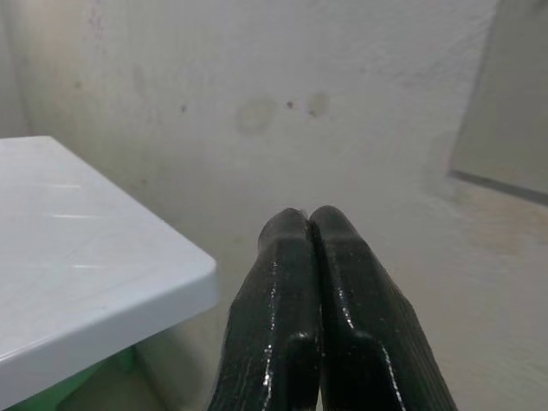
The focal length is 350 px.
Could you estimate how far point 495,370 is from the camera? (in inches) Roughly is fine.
11 in.

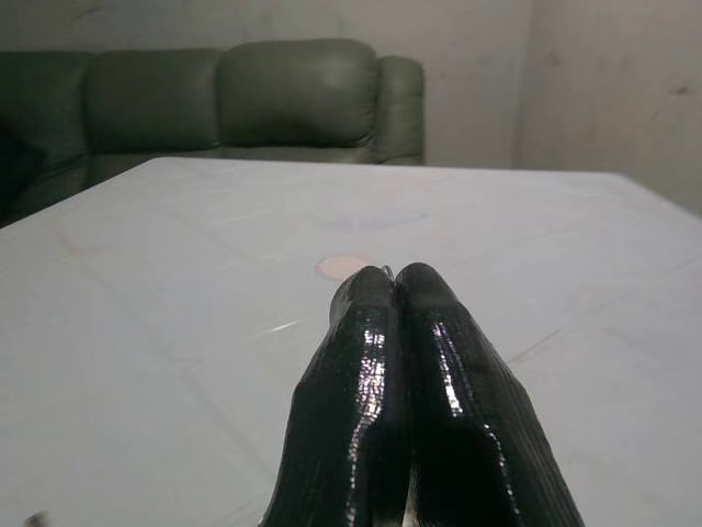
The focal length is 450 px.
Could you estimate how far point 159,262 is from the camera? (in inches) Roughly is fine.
16 in.

